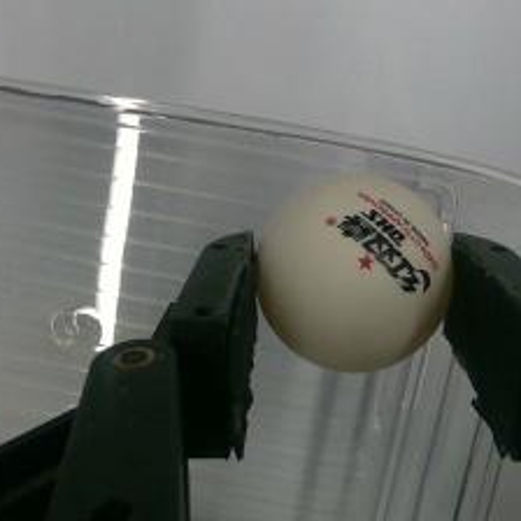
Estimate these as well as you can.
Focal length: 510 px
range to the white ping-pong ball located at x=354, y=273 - 80 millimetres
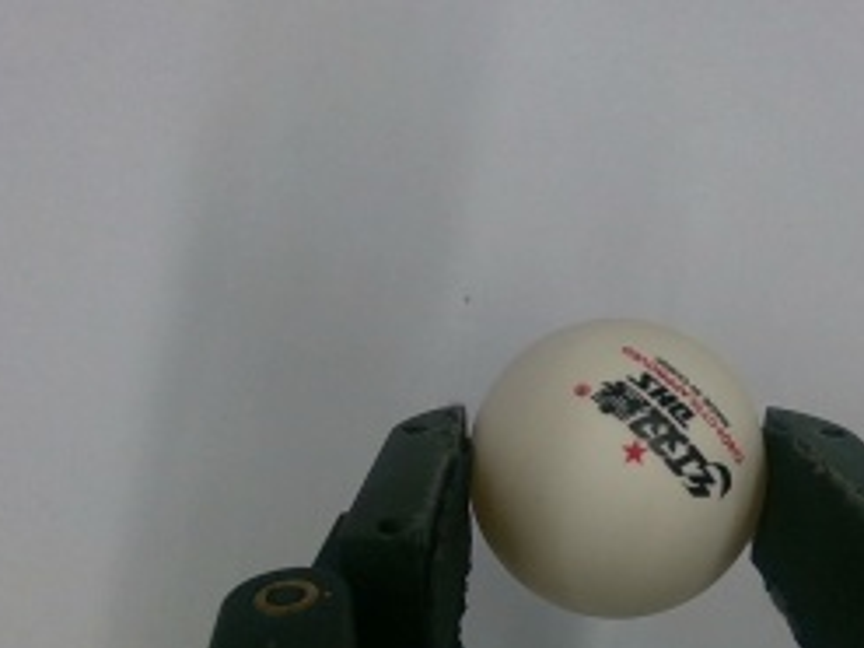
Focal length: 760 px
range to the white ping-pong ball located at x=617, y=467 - 79 millimetres
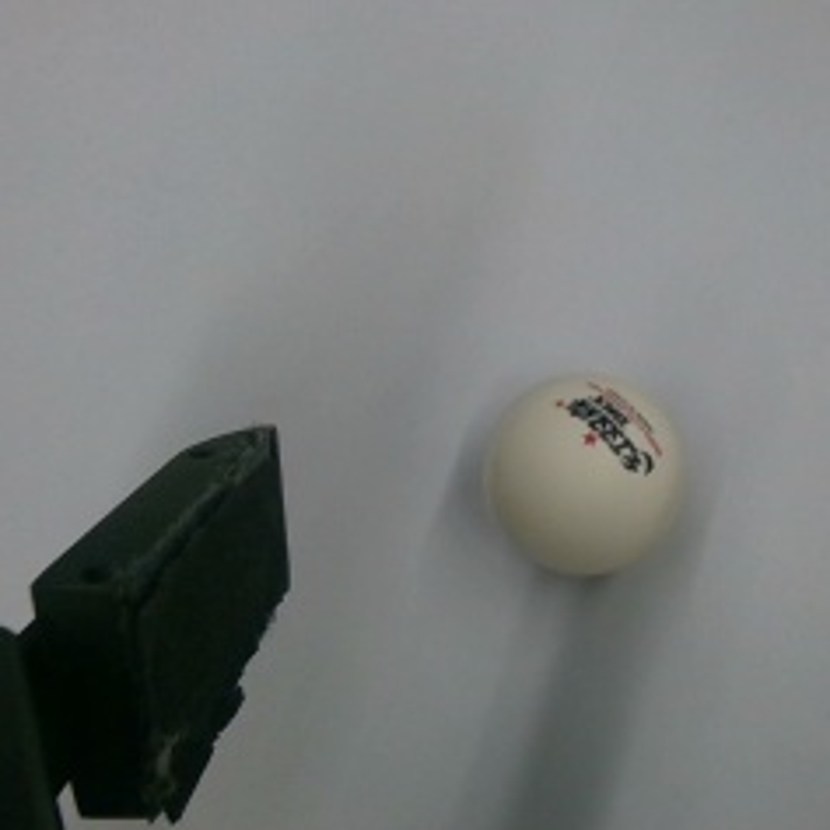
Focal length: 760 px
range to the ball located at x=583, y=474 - 141 millimetres
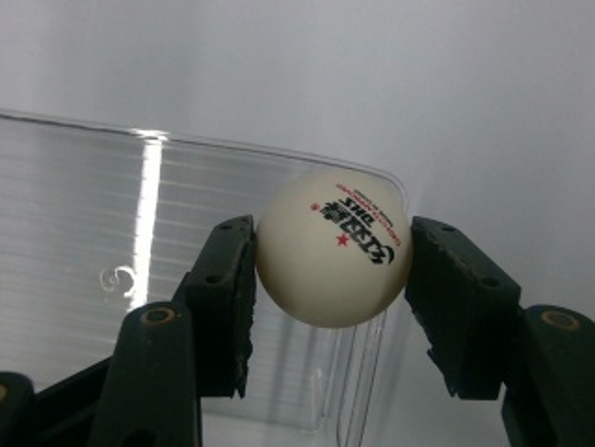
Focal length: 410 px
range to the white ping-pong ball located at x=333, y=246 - 80 millimetres
